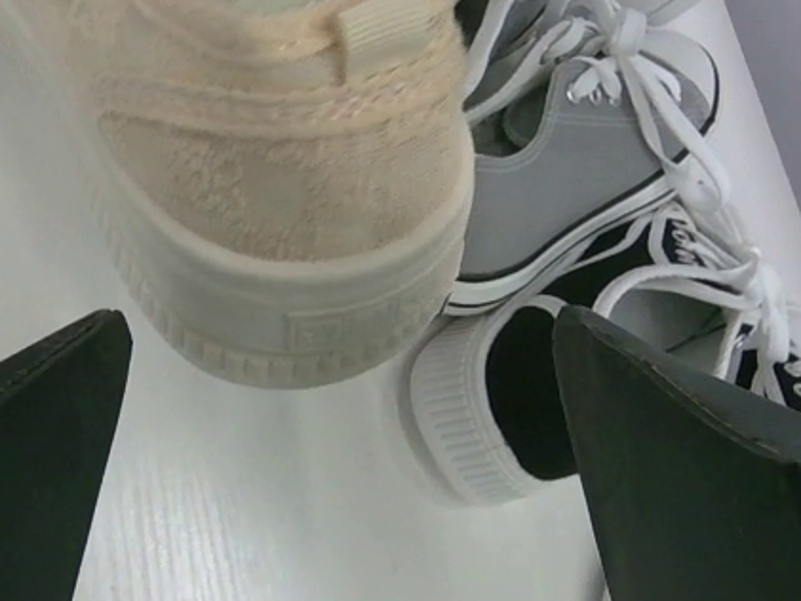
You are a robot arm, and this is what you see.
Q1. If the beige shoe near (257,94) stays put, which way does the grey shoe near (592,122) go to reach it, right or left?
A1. left

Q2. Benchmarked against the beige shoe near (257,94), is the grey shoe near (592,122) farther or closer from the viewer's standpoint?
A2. farther

